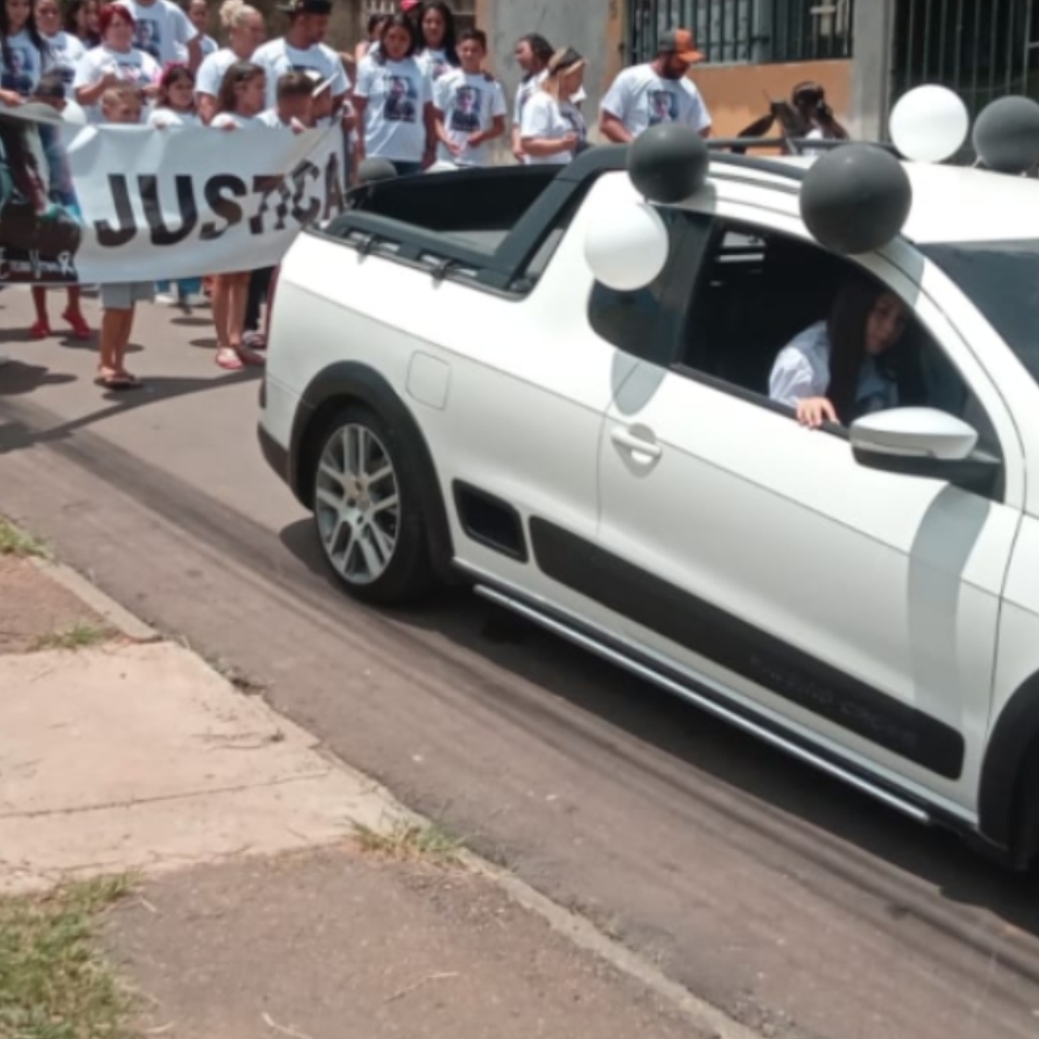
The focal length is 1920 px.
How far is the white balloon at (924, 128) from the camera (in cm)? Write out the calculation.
Edges: (888, 124), (969, 124)
Real size ≈ 24.4 cm
Size in the image = 969 − 888 = 81 px
Depth = focal length × real size ÷ size in the image = 1920 × 24.4 ÷ 81 = 578.4 cm
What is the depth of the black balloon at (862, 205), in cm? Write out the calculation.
Edges: (798, 196), (912, 196)
Real size ≈ 26.2 cm
Size in the image = 912 − 798 = 114 px
Depth = focal length × real size ÷ size in the image = 1920 × 26.2 ÷ 114 = 441.3 cm
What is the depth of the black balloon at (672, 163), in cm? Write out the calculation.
Edges: (626, 163), (709, 163)
Real size ≈ 21.7 cm
Size in the image = 709 − 626 = 83 px
Depth = focal length × real size ÷ size in the image = 1920 × 21.7 ÷ 83 = 502.0 cm
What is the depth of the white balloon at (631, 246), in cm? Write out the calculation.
Edges: (625, 202), (625, 291)
Real size ≈ 23.4 cm
Size in the image = 291 − 202 = 89 px
Depth = focal length × real size ÷ size in the image = 1920 × 23.4 ÷ 89 = 504.8 cm
